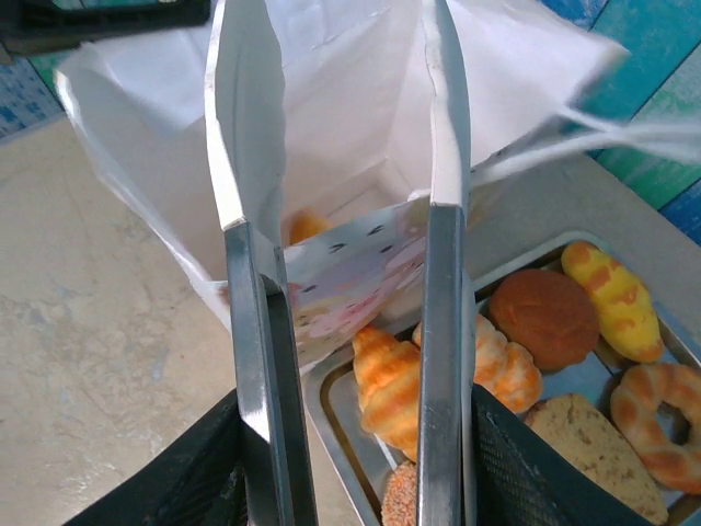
(1) If the gripper moves 30cm in the direction it points, is it still short of the brown bun at [543, 315], or not? Reply YES or NO.
Solution: NO
(2) The brown slice at [593, 449] — how far ahead of the fingertips along the approach axis? I need it in centimetres.
Solution: 17cm
(3) Give me the in-plane correction for aiming the gripper at the brown slice at [593, 449]. I need it in centimetres.
Solution: 19cm to the right, then 22cm down
